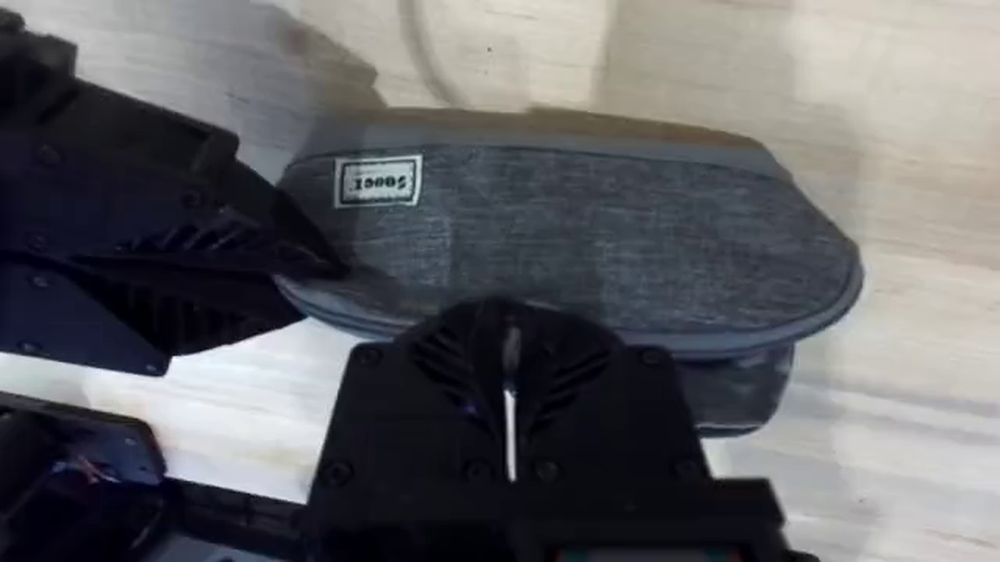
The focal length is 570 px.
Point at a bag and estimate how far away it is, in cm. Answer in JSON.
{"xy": [653, 233], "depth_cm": 20.7}
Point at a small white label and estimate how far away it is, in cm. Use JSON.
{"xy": [377, 180], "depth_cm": 23.0}
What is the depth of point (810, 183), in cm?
24.8
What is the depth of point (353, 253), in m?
0.221
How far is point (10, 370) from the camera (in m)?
0.415
